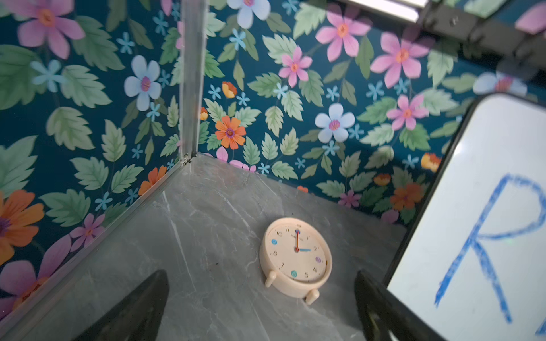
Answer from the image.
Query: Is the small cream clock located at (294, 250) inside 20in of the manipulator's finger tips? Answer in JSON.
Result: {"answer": true}
